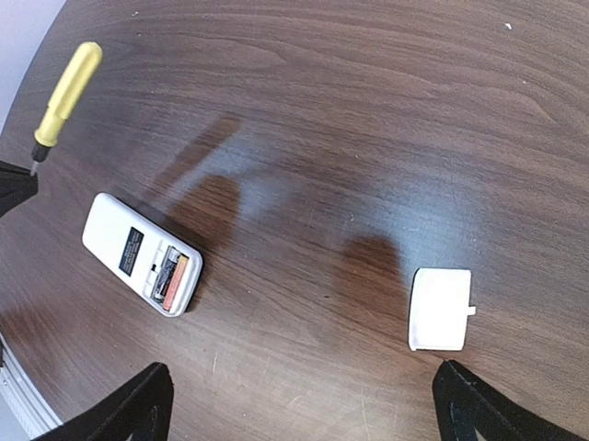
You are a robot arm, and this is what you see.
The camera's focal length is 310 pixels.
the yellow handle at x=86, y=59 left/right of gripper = Left
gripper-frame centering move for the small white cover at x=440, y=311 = 3.2 inches to the right, 1.1 inches down
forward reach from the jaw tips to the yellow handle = 4.5 inches
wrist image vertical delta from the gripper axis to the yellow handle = 4.7 inches up
